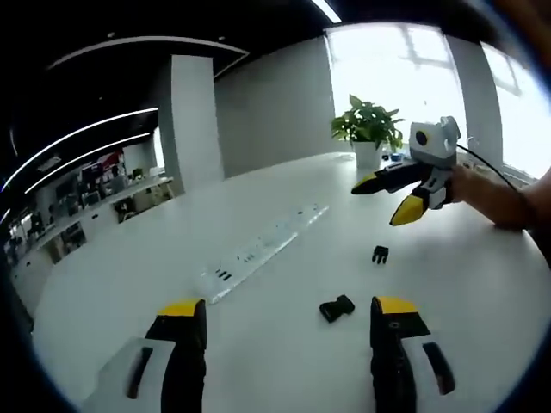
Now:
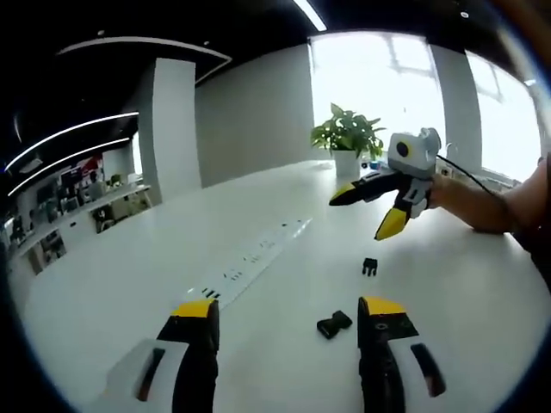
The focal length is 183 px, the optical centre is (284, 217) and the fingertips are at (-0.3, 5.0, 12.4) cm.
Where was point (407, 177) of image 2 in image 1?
[428, 167]
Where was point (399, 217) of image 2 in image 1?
[415, 204]
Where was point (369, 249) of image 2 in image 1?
[383, 238]
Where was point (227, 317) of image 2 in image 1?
[235, 299]
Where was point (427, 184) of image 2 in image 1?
[447, 174]
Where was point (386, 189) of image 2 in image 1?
[409, 181]
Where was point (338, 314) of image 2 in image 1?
[342, 298]
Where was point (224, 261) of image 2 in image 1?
[238, 245]
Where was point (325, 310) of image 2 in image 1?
[330, 294]
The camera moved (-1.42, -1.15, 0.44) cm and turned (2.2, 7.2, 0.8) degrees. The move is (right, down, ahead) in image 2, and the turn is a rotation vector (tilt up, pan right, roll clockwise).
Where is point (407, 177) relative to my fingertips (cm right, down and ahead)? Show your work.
In image 1: (428, 167)
Lens distortion: too large to triangulate
Depth ≈ 24.6 cm
Right of the camera ≈ 20.2 cm
Down from the camera ≈ -6.5 cm
Offset = (right, down, depth) − fingertips = (20.2, -6.5, 24.6) − (-0.3, 5.0, 12.4) = (20.5, -11.5, 12.2) cm
Would closing now pinch that exact spot? no
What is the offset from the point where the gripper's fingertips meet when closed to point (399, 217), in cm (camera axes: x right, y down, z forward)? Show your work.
In image 1: (415, 204)
Lens distortion: too large to triangulate
Depth ≈ 19.6 cm
Right of the camera ≈ 14.3 cm
Down from the camera ≈ 0.0 cm
Offset = (right, down, depth) − fingertips = (14.3, 0.0, 19.6) − (-0.3, 5.0, 12.4) = (14.6, -5.0, 7.2) cm
Would closing now pinch that exact spot? no
